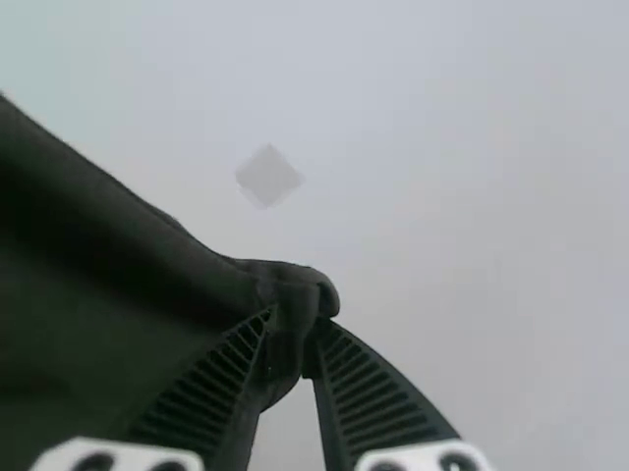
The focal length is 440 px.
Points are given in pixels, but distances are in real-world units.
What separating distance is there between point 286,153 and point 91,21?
24.5 centimetres

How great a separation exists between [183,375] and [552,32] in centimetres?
49.5

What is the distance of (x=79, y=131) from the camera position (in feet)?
1.63

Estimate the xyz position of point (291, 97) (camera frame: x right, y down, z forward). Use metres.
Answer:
(-0.034, -0.151, 0.484)

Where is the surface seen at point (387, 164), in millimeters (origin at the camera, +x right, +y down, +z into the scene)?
(71, -78, 481)

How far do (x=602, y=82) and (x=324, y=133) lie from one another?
281mm

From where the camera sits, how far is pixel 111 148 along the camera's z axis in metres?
0.50

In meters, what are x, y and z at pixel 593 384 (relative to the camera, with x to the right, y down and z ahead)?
(0.286, 0.157, 0.470)

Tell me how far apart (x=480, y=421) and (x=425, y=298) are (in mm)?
149

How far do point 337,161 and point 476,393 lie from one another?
0.30 m

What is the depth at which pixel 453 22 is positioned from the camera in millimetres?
457

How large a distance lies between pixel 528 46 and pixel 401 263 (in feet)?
0.84

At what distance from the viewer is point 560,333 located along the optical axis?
0.47 metres

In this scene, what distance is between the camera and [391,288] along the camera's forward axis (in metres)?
0.48

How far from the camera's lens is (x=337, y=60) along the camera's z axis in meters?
0.47

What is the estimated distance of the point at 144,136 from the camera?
498 millimetres

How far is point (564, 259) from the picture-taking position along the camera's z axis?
462mm

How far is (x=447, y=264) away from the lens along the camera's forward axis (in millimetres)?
480
